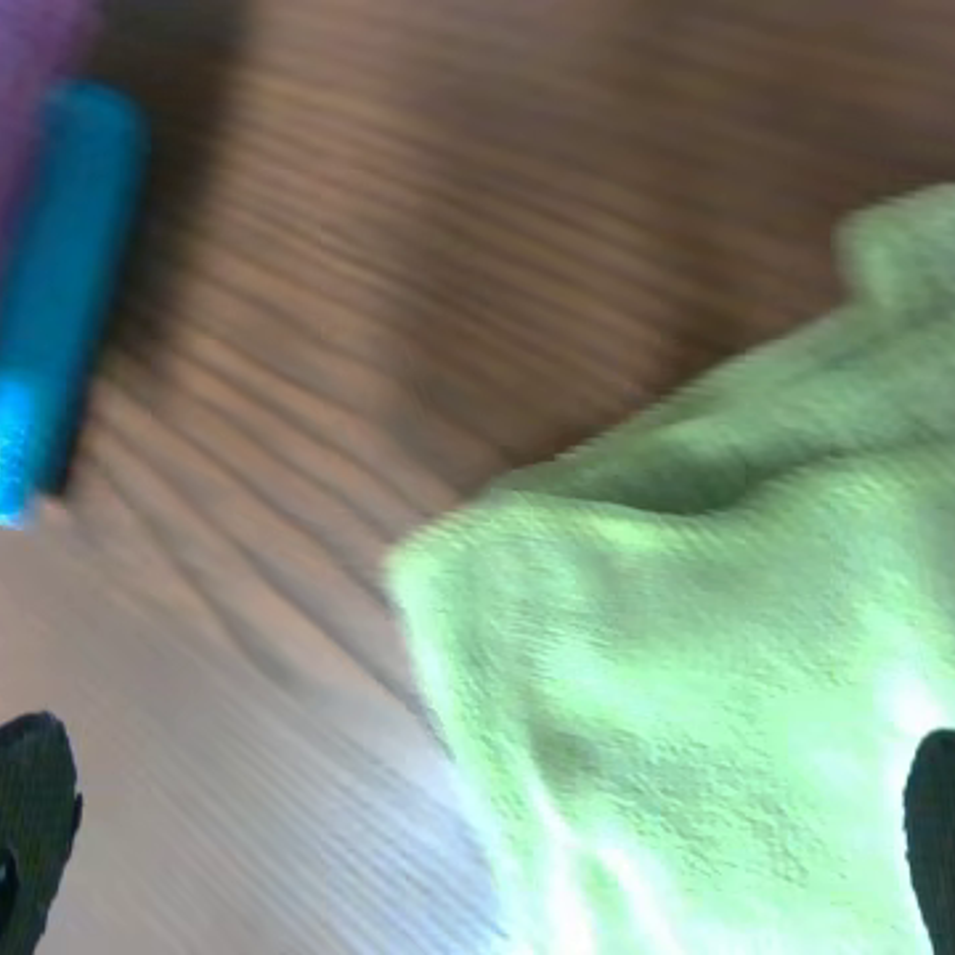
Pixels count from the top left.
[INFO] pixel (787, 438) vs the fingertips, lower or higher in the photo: higher
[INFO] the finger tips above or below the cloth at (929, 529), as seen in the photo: below
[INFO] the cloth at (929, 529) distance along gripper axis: 0.04 meters
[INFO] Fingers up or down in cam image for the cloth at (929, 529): up
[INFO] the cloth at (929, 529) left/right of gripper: right
